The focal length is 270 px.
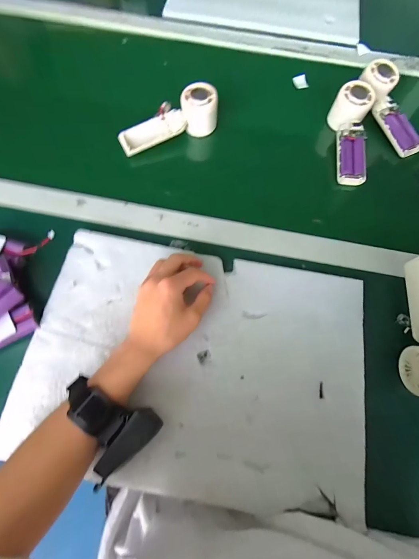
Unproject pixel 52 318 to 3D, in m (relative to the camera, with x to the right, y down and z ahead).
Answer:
(-0.198, 0.049, 0.340)

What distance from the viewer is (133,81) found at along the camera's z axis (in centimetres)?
55.8

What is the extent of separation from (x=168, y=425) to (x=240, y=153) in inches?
22.31

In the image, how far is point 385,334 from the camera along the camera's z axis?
0.35 metres

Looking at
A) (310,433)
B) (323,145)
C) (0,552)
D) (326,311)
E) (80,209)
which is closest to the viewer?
(0,552)

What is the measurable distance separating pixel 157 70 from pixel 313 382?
0.65 m

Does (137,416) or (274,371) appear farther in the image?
(274,371)

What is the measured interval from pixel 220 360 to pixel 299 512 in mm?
168

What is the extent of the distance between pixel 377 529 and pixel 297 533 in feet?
0.30

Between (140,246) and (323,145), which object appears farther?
(323,145)

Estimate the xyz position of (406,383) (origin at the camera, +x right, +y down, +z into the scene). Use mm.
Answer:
(239, 126, 330)

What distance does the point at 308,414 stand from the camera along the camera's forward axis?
316mm

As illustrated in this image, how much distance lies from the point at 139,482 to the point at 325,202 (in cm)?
58.5

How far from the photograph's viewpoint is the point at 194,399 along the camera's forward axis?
12.52 inches

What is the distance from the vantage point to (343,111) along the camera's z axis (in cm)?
44.4

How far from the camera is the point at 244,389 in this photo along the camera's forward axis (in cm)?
32.4

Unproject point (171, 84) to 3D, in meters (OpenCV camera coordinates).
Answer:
(-0.081, -0.414, 0.578)

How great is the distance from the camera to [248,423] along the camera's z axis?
1.016ft

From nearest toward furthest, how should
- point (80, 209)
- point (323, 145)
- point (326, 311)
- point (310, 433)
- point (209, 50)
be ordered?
point (310, 433) → point (326, 311) → point (80, 209) → point (323, 145) → point (209, 50)

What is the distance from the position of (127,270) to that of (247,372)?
20.6 cm

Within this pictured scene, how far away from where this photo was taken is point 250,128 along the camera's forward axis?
60.7 centimetres

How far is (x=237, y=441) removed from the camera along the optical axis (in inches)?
11.90

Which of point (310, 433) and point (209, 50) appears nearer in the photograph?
point (310, 433)
